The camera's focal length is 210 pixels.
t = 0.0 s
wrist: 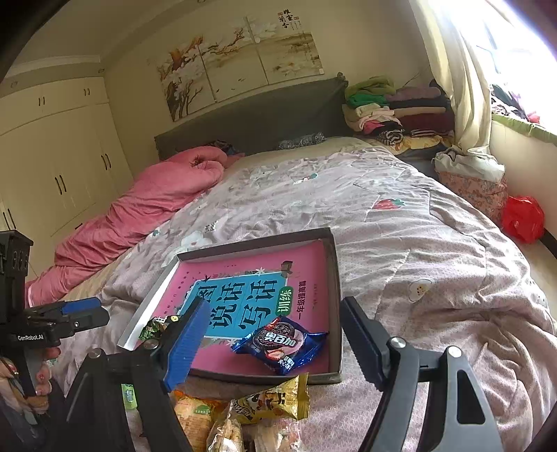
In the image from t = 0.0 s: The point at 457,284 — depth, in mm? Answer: about 170 mm
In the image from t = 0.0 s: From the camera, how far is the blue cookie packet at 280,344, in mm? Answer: about 184 mm
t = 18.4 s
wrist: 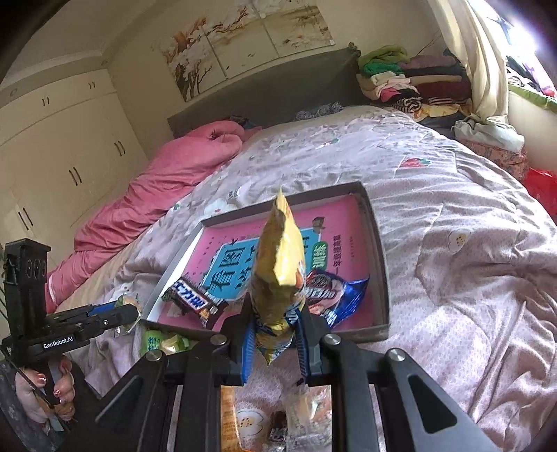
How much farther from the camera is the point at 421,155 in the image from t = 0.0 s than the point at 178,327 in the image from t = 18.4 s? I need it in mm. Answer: 980 mm
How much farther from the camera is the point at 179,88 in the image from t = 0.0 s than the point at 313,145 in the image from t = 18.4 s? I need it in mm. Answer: 1136 mm
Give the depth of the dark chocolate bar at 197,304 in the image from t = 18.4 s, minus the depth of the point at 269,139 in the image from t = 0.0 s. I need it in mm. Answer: -1655 mm
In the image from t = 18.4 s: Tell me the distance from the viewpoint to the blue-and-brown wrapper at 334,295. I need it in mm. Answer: about 166 mm
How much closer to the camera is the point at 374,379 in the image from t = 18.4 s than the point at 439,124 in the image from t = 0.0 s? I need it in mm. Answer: 1016 mm
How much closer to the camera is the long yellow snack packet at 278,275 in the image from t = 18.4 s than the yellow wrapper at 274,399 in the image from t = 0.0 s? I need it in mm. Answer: 59 mm
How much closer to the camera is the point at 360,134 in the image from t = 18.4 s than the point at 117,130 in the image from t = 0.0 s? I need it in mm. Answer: 1434 mm
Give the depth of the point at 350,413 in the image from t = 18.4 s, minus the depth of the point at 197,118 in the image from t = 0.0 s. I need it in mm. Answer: -1899 mm
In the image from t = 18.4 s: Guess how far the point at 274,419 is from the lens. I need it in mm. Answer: about 121 mm
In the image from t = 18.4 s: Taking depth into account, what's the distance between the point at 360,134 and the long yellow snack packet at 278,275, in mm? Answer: about 753 mm
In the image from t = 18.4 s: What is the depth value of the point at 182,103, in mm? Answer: about 1966 mm
